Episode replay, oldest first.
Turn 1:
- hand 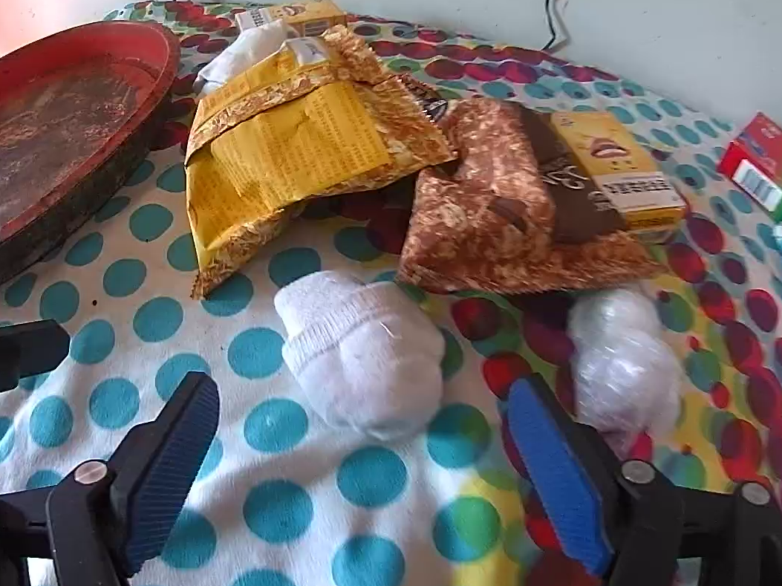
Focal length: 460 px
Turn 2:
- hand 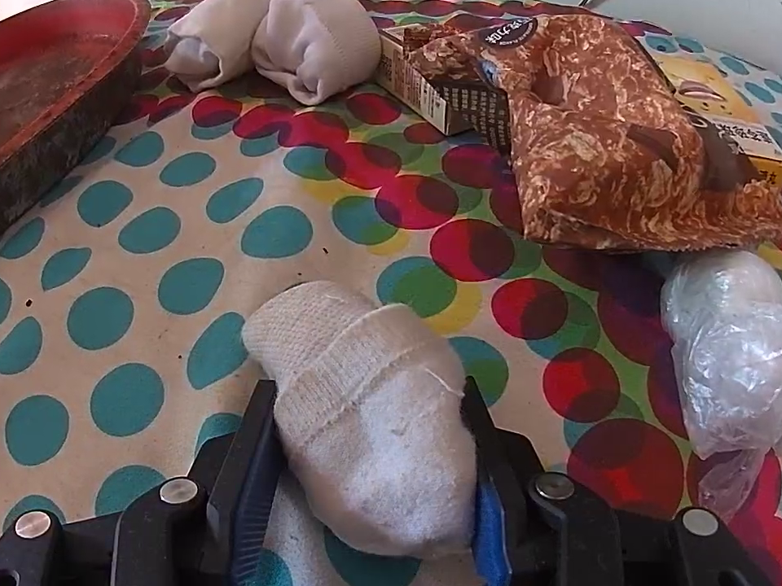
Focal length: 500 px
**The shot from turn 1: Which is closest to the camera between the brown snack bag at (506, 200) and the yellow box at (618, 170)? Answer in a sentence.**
Between the brown snack bag at (506, 200) and the yellow box at (618, 170), the one closer to the camera is the brown snack bag.

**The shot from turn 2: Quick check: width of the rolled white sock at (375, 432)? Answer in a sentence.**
To fit around the rolled white sock at (375, 432), the fingers should spread 38 millimeters.

